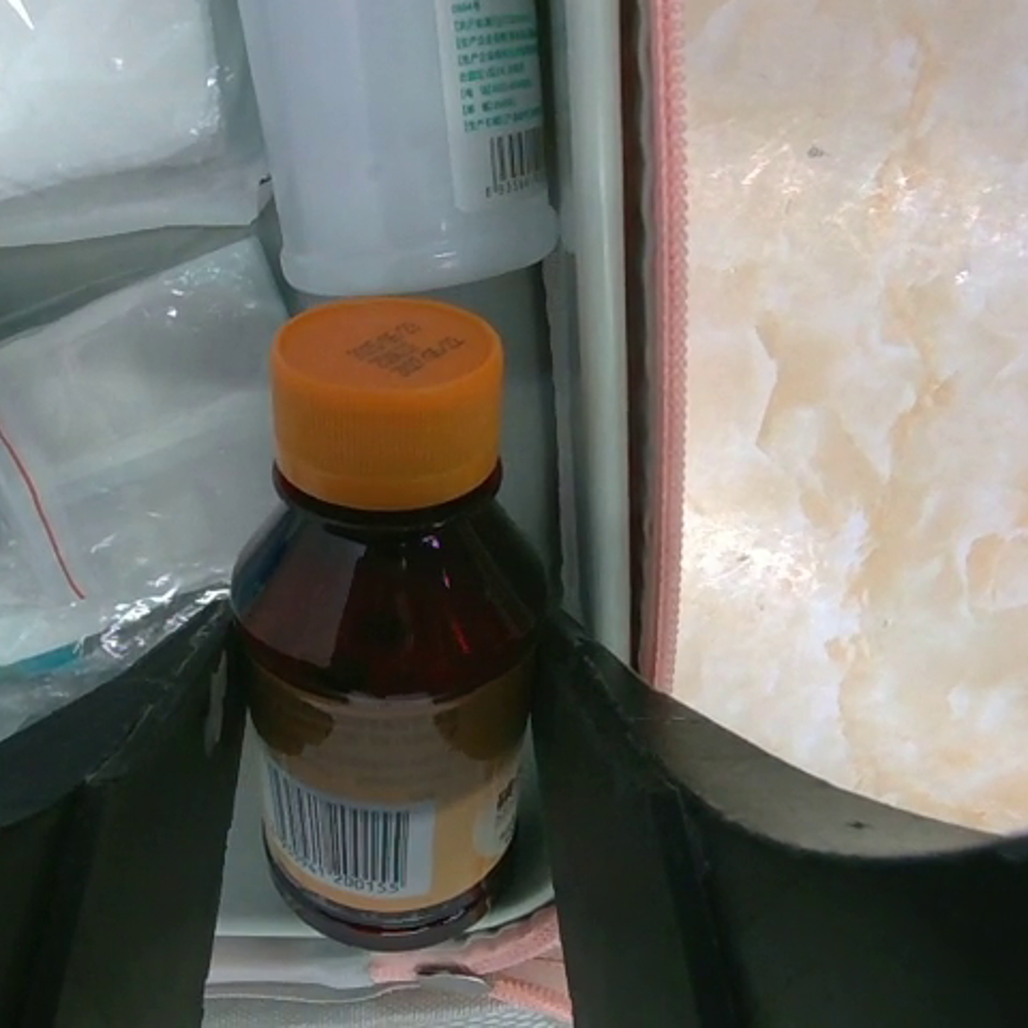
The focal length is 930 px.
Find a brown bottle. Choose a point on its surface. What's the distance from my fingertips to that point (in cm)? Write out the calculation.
Where the fingertips would meet: at (383, 634), depth ≈ 14.9 cm
Brown bottle: at (390, 577), depth ≈ 11.4 cm
Forward = object depth − fingertip depth = 11.4 − 14.9 = -3.5 cm
Right of the fingertips ≈ 0.1 cm
Down from the fingertips ≈ -1.2 cm
Total distance = √(forward² + right² + down²) = √((-3.5)² + 0.1² + (-1.2)²) = 3.7 cm
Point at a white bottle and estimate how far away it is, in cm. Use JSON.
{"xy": [397, 80], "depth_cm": 12.8}
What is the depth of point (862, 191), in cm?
17.2
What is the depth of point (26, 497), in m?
0.182
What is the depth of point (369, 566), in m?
0.114
